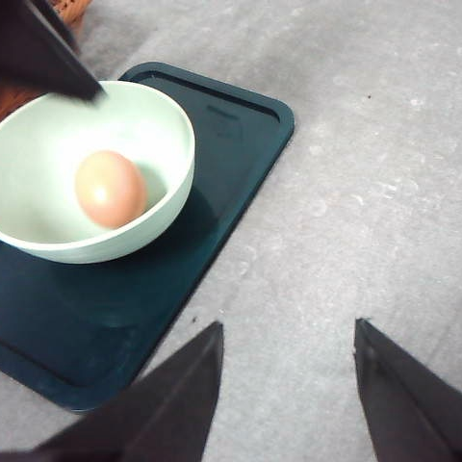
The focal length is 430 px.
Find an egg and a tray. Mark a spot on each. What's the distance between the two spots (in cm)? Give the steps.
Egg: pixel (111, 188), depth ≈ 27.4 cm
Tray: pixel (72, 331), depth ≈ 26.6 cm
Difference across the image ≈ 9.0 cm
Depth difference = 27.4 − 26.6 = 0.8 cm
Total distance = √(difference across the image² + depth difference²) = √(9.0² + 0.8²) = 9.0 cm
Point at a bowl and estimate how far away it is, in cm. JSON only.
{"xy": [25, 163], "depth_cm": 28.5}
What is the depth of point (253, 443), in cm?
23.7
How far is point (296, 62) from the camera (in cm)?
40.3
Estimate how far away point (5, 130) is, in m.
0.273
